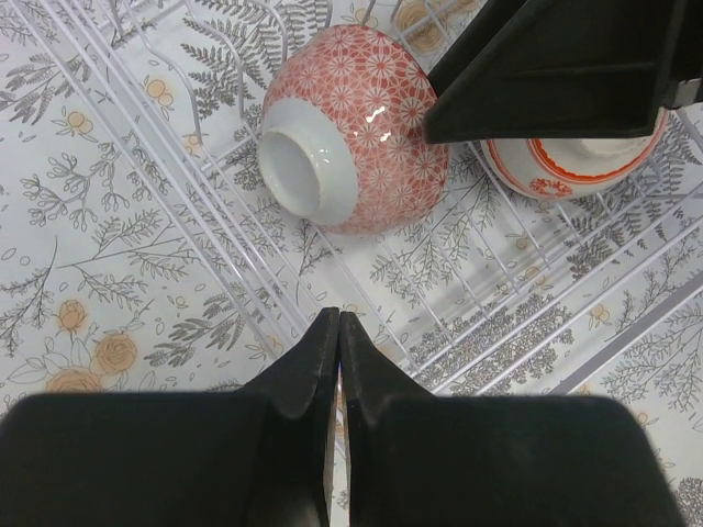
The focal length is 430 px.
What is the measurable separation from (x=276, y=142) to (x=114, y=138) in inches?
6.04

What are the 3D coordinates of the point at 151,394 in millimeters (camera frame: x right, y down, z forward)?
(-15, 10, 34)

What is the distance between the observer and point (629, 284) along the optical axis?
331 millimetres

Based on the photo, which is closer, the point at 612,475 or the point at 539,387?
the point at 612,475

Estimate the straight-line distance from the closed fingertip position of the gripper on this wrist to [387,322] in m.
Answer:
0.17

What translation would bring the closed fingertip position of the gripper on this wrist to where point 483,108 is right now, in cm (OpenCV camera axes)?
(5.7, -8.0, 1.9)

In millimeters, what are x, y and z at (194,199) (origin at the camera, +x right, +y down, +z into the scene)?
(-103, -48, 300)

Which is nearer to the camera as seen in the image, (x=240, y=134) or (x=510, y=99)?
(x=510, y=99)

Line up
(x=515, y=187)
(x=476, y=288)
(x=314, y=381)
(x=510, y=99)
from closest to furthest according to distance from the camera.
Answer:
(x=314, y=381)
(x=510, y=99)
(x=515, y=187)
(x=476, y=288)

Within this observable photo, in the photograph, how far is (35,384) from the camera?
29.2 centimetres

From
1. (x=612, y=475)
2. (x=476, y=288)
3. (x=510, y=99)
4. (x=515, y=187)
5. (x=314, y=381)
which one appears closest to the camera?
(x=612, y=475)

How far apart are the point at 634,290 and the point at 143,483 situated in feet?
1.26

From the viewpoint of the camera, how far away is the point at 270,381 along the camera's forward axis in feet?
0.28

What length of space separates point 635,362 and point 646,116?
0.829 ft

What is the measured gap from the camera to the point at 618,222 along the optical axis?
1.081ft

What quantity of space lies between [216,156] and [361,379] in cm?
25.5

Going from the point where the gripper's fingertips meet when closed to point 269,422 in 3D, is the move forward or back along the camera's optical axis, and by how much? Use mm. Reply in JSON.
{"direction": "back", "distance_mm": 114}

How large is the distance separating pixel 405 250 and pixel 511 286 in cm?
8.5

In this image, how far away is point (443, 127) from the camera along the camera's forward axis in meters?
0.17

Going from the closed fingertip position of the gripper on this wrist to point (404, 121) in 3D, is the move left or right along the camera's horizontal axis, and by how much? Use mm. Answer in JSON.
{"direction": "right", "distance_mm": 30}

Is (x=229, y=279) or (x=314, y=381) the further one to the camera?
(x=229, y=279)

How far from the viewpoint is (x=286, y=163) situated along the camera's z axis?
0.21 m

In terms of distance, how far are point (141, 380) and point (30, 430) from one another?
297 millimetres

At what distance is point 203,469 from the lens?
0.03 meters

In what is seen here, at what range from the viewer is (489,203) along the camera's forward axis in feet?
1.05

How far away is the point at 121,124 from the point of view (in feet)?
0.97

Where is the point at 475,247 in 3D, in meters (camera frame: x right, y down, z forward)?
(0.098, -0.015, 0.319)
